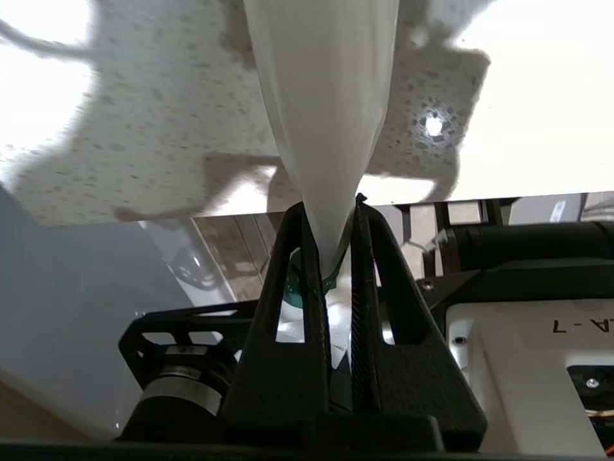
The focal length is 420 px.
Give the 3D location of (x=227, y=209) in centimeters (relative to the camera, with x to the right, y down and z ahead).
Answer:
(-3.9, -1.0, 20.2)

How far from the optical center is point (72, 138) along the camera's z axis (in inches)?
7.18

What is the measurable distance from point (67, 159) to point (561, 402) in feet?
1.011

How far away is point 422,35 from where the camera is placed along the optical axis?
0.430 feet

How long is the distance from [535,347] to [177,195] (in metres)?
0.259

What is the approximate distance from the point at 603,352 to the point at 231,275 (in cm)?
55.2

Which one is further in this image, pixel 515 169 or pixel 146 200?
pixel 146 200

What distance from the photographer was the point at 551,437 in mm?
240

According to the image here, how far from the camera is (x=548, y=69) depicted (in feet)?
0.446

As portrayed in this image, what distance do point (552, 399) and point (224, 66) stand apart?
0.267 meters

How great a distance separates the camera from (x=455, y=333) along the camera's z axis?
33.8cm

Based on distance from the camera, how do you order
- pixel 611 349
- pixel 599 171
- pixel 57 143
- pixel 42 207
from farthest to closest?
1. pixel 611 349
2. pixel 42 207
3. pixel 57 143
4. pixel 599 171

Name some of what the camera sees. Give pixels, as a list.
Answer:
- long narrow toothbrush pack (323, 96)

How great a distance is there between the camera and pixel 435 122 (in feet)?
0.502

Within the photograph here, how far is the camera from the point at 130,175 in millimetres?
195

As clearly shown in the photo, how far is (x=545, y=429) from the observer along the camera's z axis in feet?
0.801

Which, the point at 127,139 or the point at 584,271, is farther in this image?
the point at 584,271

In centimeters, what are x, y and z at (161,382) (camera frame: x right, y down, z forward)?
(-13.9, 14.5, 39.2)
